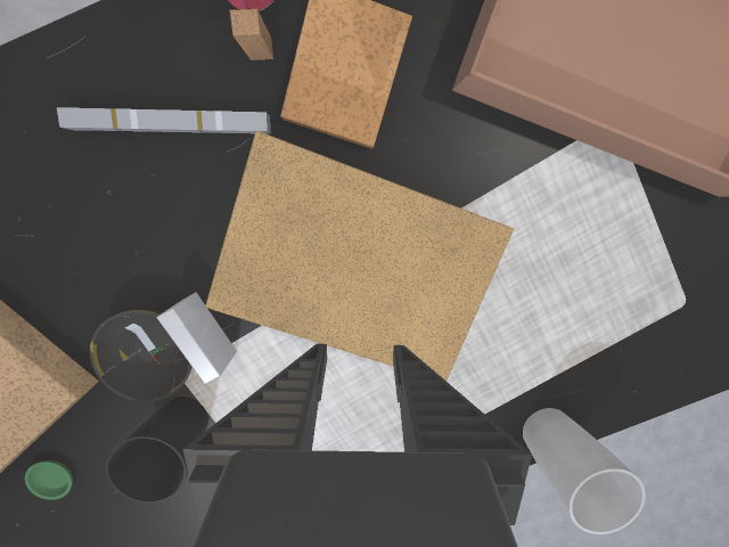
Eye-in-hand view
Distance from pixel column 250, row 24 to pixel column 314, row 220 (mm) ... 160
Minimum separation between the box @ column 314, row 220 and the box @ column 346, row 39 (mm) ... 24
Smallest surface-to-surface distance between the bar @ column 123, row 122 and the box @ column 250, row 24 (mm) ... 48
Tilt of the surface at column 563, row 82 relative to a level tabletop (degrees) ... 0
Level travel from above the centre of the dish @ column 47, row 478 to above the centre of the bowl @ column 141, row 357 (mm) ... 210
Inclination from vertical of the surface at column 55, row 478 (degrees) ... 90
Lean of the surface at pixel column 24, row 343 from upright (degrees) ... 0
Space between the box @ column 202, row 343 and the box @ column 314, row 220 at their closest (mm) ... 44
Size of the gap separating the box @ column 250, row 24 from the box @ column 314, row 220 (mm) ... 76
